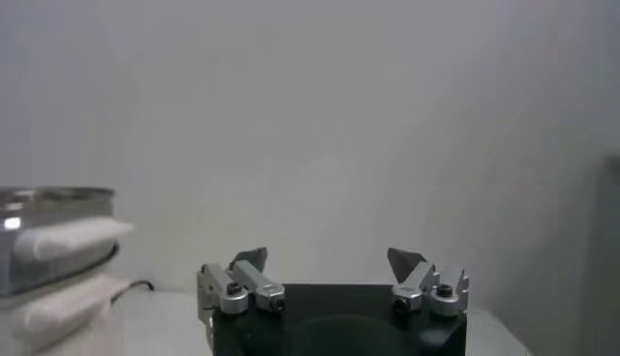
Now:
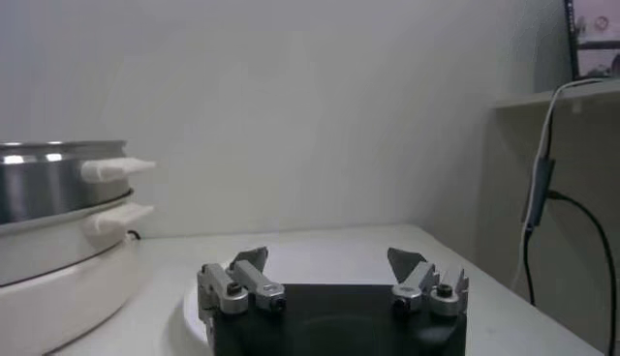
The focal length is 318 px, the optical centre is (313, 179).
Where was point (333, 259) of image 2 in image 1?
out of view
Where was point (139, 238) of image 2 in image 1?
[152, 289]
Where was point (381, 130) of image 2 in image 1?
[445, 183]
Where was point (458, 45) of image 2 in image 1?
[557, 78]
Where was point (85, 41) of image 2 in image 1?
[120, 74]
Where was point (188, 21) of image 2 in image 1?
[222, 53]
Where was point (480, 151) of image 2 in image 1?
[587, 218]
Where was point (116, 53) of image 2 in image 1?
[148, 87]
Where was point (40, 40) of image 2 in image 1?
[80, 74]
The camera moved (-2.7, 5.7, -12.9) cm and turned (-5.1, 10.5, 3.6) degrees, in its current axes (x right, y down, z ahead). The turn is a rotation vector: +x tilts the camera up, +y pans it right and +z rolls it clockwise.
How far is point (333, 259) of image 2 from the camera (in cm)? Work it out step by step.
Same point in image 1: out of view, so can't triangulate
Depth ≈ 56.3 cm
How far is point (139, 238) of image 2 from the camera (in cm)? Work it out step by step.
Same point in image 1: (152, 289)
Lens distortion: small
Corrected for the turn = (152, 289) rotated by (5.1, -10.5, -3.6) degrees = (84, 282)
Shift in x = 84 - 139 = -55 px
Pixels from centre = 84 - 313 = -229 px
Depth = (focal length × move right - pixels from centre × move ahead) / shift = (318 × (-2.7) - (-229) × (-12.9)) / (-55) = (-858.6 - 2954.1) / (-55) = -3812.7 / (-55) = 69.3 cm
